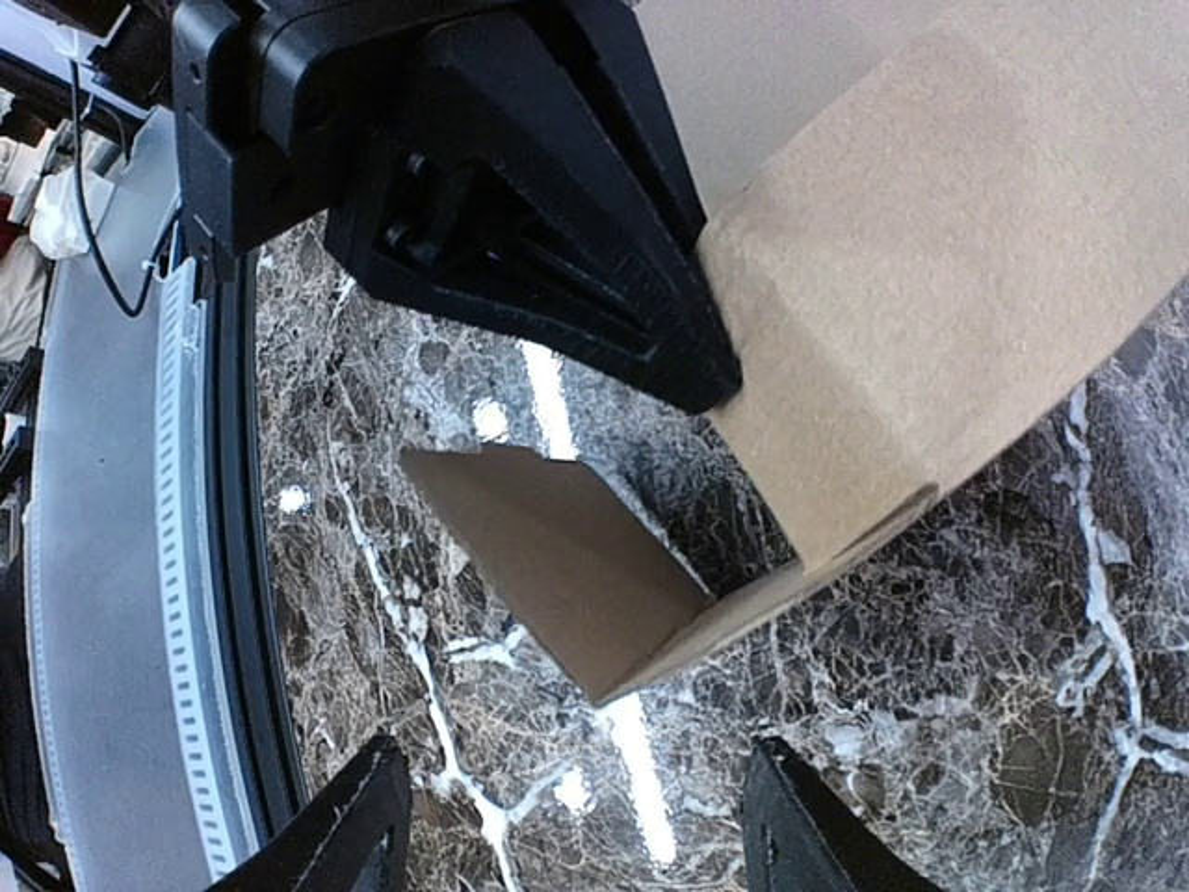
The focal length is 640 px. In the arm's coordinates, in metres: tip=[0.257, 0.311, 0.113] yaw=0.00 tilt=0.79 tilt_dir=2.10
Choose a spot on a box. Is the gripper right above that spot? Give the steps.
Box: pixel (959, 223)
Going straight down, the gripper lands at: (732, 679)
Error right in the image ≈ 0.067 m
Error up in the image ≈ 0.085 m
Image right, in the arm's axes = (cos(yaw), sin(yaw)) = (cos(0.00), sin(0.00)) = (1.000, 0.000)
Image up, in the arm's axes = (-sin(yaw), cos(yaw)) = (0.000, 1.000)
Move = error right × image right + error up × image up = 0.067 × (1.000, 0.000) + 0.085 × (0.000, 1.000) = (0.067, 0.085) m
Target = tip + move = (0.257, 0.311) + (0.067, 0.085) = (0.324, 0.396) m
Length of the move = √(0.067² + 0.085²) = 0.108 m
Lined up (within 0.02 m)? 0.108 ≥ 0.02, so no
